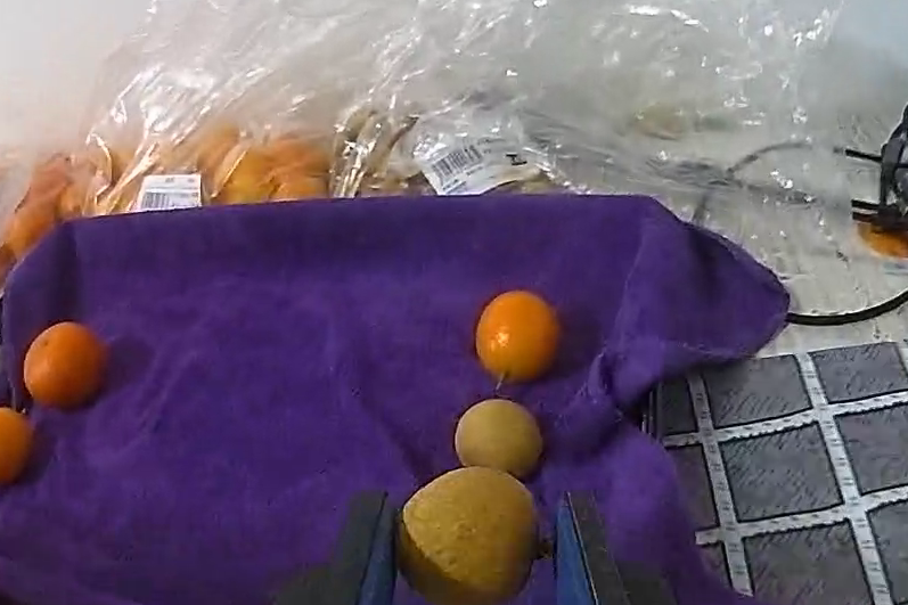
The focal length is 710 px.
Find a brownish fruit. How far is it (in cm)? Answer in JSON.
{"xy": [498, 435], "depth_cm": 21.4}
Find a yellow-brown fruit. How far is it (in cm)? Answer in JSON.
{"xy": [467, 537], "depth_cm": 10.5}
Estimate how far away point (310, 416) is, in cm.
25.9
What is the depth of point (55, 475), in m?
0.254
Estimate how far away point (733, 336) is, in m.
0.253
